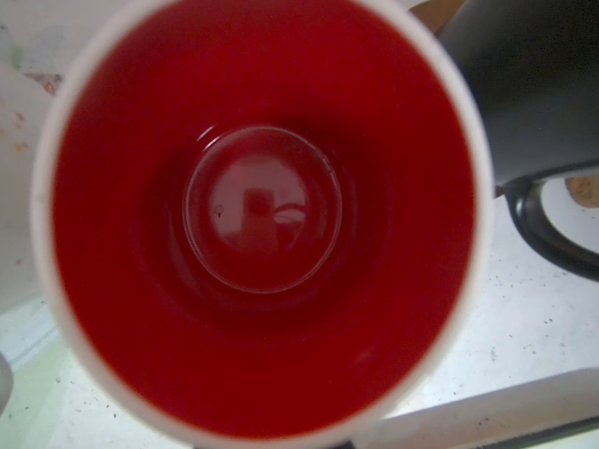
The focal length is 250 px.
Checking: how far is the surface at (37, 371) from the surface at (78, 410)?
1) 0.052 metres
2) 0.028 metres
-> 2
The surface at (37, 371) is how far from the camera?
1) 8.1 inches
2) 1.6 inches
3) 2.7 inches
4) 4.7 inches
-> 4
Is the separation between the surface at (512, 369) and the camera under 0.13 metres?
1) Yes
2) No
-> 2
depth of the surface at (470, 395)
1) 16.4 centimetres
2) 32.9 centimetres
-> 1
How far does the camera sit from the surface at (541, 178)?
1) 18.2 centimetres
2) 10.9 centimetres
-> 2
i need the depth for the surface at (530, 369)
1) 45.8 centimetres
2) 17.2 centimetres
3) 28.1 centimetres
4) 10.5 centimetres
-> 2
